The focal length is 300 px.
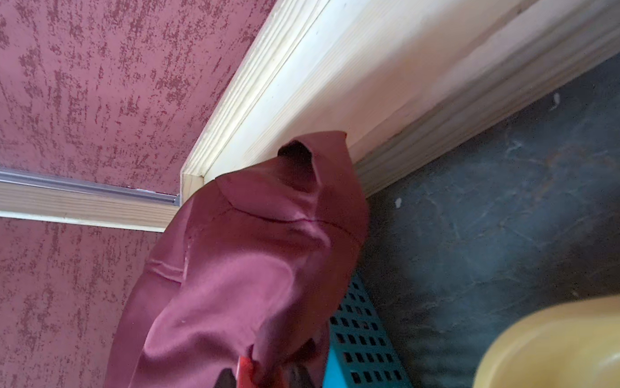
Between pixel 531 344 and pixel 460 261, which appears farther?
pixel 460 261

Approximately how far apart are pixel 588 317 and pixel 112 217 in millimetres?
541

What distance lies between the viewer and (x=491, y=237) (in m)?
0.204

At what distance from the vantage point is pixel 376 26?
0.986 ft

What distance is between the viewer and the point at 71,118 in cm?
50.7

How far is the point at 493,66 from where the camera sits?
0.558 feet

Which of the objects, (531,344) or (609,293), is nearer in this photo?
(531,344)

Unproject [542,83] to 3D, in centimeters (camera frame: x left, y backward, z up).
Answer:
(-12.1, -18.7, 5.4)

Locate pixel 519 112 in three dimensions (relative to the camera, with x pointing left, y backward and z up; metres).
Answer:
(-0.121, -0.205, 0.044)

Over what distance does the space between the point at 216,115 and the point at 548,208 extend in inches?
16.58

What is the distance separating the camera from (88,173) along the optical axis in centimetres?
67.6

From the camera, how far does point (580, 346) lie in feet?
0.480

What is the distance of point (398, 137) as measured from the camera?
20.6 centimetres

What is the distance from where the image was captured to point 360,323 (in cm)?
21.7

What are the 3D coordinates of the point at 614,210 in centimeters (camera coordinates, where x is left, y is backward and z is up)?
(-14.1, -16.8, -0.8)

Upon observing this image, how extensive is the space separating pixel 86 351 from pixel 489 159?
83.3cm

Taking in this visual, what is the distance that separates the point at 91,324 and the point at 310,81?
721mm

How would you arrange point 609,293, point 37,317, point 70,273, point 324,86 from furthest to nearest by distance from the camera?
point 70,273 → point 37,317 → point 324,86 → point 609,293

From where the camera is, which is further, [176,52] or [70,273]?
[70,273]

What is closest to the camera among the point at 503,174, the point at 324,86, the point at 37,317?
the point at 503,174

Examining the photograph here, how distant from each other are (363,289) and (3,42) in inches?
21.42

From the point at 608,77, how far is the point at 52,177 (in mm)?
929

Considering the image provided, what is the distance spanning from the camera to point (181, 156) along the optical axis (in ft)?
2.238
